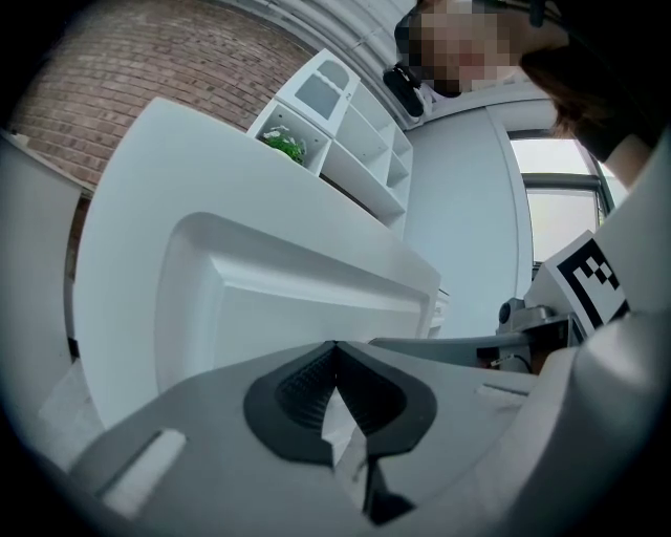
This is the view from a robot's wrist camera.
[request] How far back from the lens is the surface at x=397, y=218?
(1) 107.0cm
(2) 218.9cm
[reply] (1) 107.0cm
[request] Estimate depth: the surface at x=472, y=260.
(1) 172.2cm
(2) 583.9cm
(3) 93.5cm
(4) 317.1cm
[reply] (3) 93.5cm
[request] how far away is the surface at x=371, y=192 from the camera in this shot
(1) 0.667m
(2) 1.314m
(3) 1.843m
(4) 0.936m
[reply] (4) 0.936m
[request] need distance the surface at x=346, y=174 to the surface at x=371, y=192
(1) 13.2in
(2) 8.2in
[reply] (2) 8.2in
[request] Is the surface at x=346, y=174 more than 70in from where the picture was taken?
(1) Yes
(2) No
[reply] (2) No
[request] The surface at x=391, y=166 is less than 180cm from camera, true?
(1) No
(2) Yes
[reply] (2) Yes
